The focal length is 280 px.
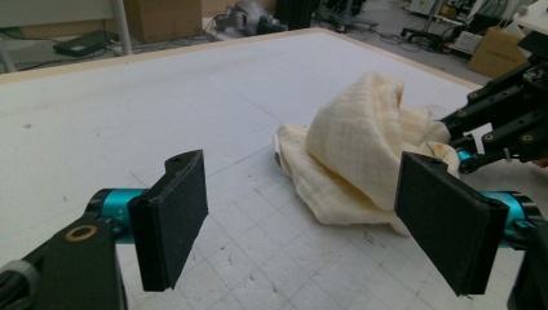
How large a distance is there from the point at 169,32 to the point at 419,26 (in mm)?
3156

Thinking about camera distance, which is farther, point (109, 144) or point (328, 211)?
point (109, 144)

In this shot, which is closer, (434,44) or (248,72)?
(248,72)

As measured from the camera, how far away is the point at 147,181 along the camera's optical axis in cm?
20.4

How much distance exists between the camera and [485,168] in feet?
0.888

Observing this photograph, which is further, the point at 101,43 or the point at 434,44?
the point at 434,44

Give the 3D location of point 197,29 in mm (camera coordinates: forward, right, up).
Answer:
(2363, -653, 1067)

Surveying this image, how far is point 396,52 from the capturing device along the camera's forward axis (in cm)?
277.4

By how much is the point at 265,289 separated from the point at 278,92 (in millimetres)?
240

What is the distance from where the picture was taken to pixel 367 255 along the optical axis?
0.178 meters

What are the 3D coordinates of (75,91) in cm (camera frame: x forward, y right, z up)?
(28.7, -20.5, 6.6)

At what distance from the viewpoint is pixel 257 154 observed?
0.798 ft

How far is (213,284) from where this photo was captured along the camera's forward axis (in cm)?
15.2

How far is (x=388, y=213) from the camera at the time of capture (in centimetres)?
18.1

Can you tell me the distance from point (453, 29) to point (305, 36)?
11.513 ft

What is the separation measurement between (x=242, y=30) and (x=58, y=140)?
94.19 inches

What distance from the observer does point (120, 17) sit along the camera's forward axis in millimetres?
1608

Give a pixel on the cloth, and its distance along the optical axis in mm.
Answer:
[362,158], 169 mm
